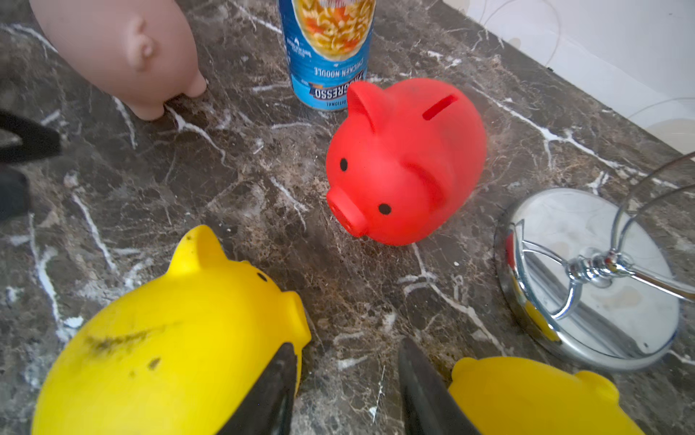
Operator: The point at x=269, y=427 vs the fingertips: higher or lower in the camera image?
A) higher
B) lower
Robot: B
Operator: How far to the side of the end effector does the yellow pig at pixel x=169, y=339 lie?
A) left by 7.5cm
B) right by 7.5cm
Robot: A
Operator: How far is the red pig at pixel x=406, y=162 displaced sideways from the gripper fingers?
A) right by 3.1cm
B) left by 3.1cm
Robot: A
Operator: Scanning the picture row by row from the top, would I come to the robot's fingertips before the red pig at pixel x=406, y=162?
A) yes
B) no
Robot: B
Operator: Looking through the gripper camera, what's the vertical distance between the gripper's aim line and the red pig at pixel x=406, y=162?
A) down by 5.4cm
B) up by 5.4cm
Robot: B
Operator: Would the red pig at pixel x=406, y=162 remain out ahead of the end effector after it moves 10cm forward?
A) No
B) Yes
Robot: A
